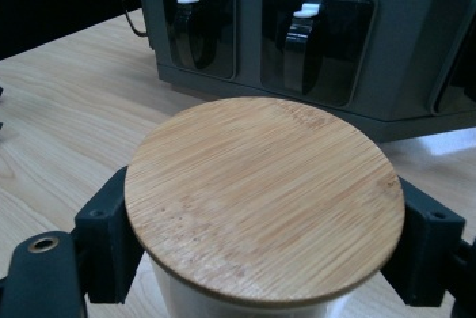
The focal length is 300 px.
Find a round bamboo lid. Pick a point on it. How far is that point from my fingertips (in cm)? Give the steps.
Where the fingertips would meet: at (247, 179), depth ≈ 11.2 cm
Round bamboo lid: at (266, 203), depth ≈ 7.0 cm
Forward = object depth − fingertip depth = 7.0 − 11.2 = -4.2 cm
Right of the fingertips ≈ 0.1 cm
Down from the fingertips ≈ 0.3 cm
Distance = √(forward² + right² + down²) = √((-4.2)² + 0.1² + 0.3²) = 4.2 cm
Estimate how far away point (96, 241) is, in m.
0.068
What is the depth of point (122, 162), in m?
0.275
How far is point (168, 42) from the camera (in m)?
0.307
